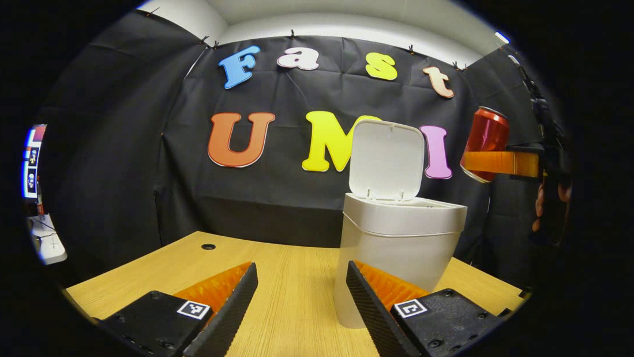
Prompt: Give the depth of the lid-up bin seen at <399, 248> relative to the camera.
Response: 8.3 inches.

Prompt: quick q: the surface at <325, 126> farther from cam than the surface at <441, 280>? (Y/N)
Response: Y.

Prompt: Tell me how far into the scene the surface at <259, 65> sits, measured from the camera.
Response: 30.7 inches.

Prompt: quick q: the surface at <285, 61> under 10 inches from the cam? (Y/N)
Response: N.

